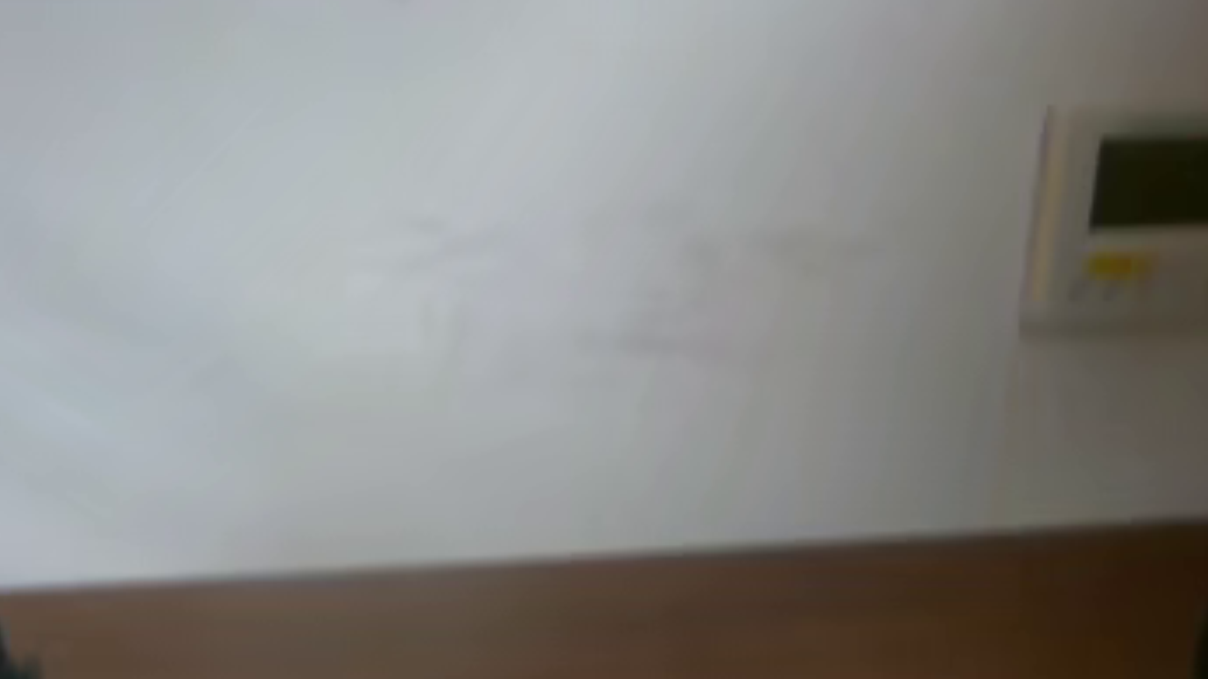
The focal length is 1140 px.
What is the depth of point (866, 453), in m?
0.66
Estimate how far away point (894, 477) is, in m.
0.67
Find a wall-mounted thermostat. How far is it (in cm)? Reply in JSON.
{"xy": [1150, 176], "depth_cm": 61.1}
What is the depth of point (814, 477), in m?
0.67
